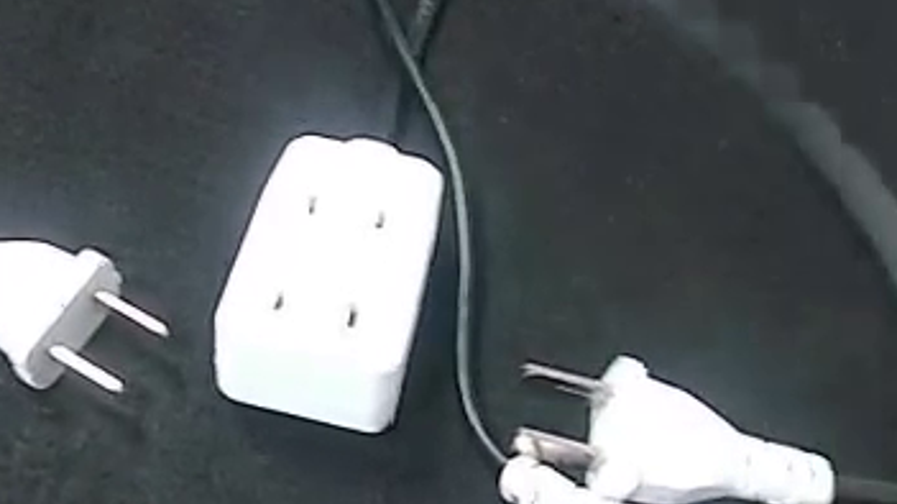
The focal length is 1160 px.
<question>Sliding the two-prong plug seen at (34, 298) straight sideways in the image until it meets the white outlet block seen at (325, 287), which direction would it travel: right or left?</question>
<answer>right</answer>
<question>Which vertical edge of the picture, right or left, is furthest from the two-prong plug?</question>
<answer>right</answer>
